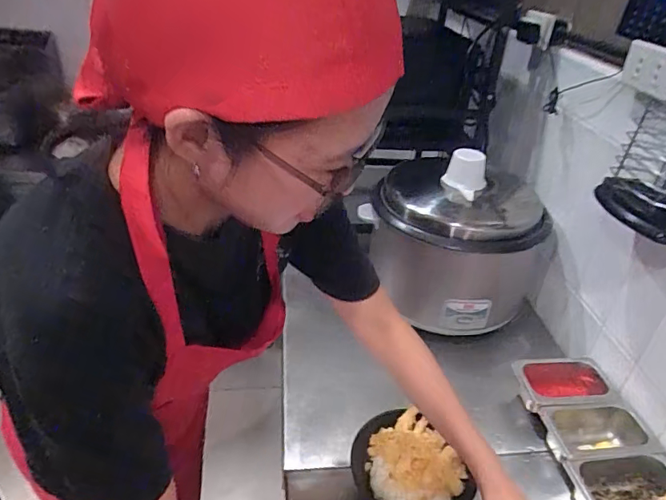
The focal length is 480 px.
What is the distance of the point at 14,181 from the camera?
1.914 meters

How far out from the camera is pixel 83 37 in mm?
2139

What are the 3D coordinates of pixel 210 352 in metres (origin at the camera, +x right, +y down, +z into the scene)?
(-0.130, 0.111, 0.527)

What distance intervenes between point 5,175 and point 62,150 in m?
0.237

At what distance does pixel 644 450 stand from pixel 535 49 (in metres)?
0.827

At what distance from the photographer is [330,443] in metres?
0.827

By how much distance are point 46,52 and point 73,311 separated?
3.723 feet

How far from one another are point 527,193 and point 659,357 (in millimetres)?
460

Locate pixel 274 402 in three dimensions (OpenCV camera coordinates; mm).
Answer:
(-239, 643, 2051)

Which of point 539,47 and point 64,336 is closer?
point 539,47

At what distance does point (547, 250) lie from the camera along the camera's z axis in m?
1.030

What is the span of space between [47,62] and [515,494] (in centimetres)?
241.0

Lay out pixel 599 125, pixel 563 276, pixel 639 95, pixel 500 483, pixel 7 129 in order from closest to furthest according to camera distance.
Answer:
pixel 500 483
pixel 639 95
pixel 599 125
pixel 563 276
pixel 7 129

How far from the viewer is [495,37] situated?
3.215 ft

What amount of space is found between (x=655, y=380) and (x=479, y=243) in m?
0.367

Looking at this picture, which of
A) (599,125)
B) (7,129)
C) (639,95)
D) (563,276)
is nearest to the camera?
(639,95)

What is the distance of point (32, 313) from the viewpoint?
2030 millimetres

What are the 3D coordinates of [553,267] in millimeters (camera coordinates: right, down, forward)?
(487, 38, 1030)

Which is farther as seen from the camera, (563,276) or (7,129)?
(7,129)

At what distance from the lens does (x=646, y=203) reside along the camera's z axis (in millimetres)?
650

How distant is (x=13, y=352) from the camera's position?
214.6 centimetres

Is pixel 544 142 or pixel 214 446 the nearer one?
pixel 544 142

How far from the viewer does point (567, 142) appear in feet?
3.216
